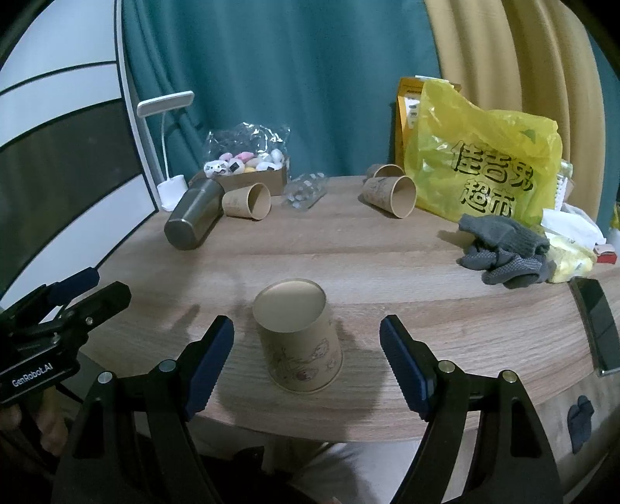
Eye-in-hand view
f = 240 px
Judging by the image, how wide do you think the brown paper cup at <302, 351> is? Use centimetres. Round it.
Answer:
Just about 5 centimetres.
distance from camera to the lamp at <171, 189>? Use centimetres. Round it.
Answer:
Maybe 58 centimetres.
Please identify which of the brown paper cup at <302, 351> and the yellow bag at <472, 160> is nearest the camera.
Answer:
Should be the brown paper cup.
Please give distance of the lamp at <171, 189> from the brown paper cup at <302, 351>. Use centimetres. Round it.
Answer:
It's about 63 centimetres.
